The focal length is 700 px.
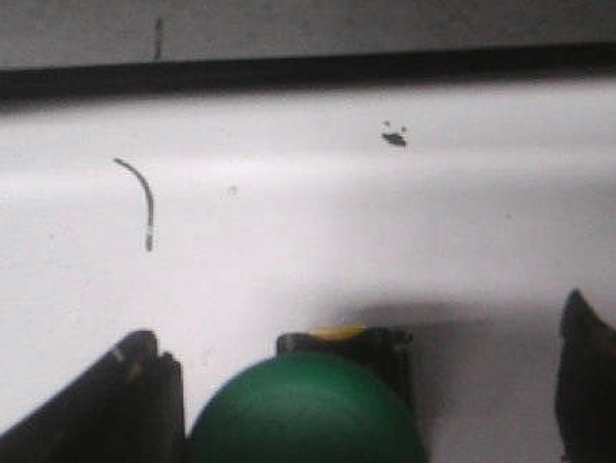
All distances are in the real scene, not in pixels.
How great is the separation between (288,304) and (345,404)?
8.2 centimetres

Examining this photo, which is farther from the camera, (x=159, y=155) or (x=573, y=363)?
(x=159, y=155)

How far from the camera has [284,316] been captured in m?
0.190

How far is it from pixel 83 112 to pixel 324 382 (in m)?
0.130

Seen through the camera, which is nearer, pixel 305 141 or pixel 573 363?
pixel 573 363

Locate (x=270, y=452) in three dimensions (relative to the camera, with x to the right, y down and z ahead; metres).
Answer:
(-0.006, 0.033, 0.109)

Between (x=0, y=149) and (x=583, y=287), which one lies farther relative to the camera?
(x=0, y=149)

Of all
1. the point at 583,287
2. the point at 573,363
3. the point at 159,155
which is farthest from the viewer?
the point at 159,155

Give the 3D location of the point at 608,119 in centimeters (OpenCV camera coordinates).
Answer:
(7.8, -2.9, 17.8)

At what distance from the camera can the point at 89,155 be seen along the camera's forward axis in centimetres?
20.5

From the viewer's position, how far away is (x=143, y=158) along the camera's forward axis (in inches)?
7.95

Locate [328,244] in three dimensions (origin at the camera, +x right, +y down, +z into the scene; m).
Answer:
(0.006, 0.003, 0.190)

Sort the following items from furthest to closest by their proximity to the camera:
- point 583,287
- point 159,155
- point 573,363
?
point 159,155
point 583,287
point 573,363

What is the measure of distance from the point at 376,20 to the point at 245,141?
0.085 metres

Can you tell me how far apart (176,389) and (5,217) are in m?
0.113

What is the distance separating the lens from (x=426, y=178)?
186 millimetres

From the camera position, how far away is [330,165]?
192mm

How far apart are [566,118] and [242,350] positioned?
10.5 cm

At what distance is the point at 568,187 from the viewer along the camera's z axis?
0.588 feet

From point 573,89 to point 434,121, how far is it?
3.7 centimetres

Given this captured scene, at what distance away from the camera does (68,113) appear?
207 millimetres

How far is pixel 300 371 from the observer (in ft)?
0.369

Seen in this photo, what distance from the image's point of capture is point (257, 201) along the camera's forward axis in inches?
7.66
